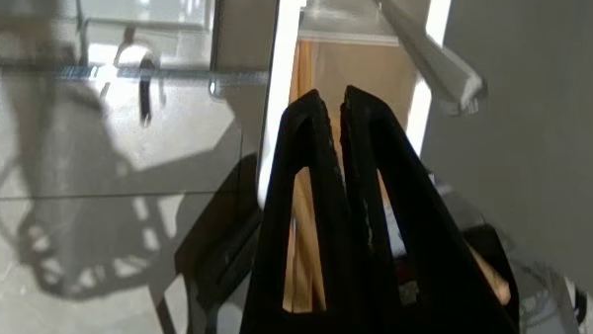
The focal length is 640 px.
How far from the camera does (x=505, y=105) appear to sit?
0.36 meters

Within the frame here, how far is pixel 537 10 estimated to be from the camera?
333 mm

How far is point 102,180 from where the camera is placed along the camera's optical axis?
873 mm

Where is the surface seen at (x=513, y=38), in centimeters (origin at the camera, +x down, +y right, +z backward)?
(-7.1, 11.8, -35.2)

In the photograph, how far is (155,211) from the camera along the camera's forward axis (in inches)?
35.70

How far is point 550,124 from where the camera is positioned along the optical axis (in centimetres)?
32.8

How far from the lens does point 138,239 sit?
0.92 m

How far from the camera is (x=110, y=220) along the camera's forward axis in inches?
35.42

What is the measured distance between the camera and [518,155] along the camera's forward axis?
0.35 metres

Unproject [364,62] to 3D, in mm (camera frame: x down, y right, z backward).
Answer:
(-53, 34, -327)

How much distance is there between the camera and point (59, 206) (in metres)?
0.87
